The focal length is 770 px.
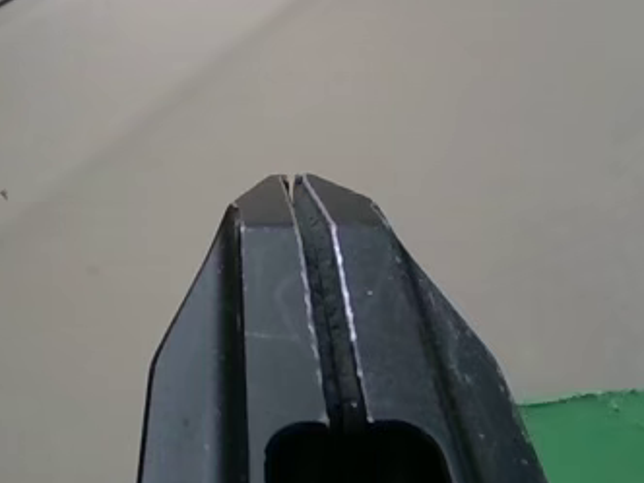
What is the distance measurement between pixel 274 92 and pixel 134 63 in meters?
0.037

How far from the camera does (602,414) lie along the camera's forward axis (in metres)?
0.167

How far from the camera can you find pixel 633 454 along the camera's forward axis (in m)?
0.163

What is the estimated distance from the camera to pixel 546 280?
184mm

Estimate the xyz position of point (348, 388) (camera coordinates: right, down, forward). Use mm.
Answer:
(2, 12, 64)

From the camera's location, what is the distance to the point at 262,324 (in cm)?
6.7

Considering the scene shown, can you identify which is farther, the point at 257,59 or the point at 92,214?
the point at 257,59

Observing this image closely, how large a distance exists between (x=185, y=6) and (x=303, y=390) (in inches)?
6.60

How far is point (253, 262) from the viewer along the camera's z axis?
7.3 centimetres

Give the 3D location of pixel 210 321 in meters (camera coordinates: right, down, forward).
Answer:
(-0.010, 0.007, 0.069)

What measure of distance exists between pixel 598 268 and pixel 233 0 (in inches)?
4.68

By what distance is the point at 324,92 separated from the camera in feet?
0.656

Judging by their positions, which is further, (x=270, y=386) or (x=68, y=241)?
(x=68, y=241)

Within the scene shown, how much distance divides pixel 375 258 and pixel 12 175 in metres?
0.117

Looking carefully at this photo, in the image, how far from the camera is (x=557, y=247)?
0.190 m

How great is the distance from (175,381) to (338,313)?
15 millimetres

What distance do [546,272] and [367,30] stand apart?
8.4 centimetres

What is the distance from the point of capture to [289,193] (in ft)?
0.307

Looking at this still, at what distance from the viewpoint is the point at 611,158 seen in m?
0.211

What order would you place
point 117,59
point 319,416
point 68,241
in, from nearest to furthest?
point 319,416 < point 68,241 < point 117,59

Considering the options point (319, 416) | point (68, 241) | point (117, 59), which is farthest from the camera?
point (117, 59)

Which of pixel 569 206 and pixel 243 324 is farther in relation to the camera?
pixel 569 206

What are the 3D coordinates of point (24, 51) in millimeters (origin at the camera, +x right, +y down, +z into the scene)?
(-76, -48, 184)
